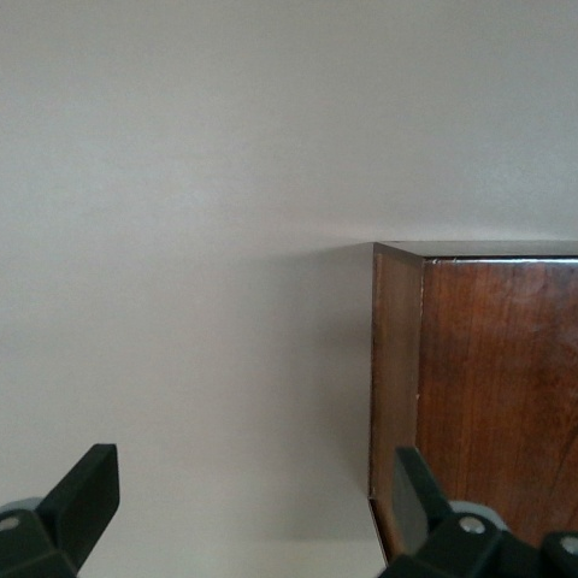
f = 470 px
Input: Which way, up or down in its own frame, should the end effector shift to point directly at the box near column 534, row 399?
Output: down
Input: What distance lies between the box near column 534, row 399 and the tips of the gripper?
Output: 30.6 centimeters
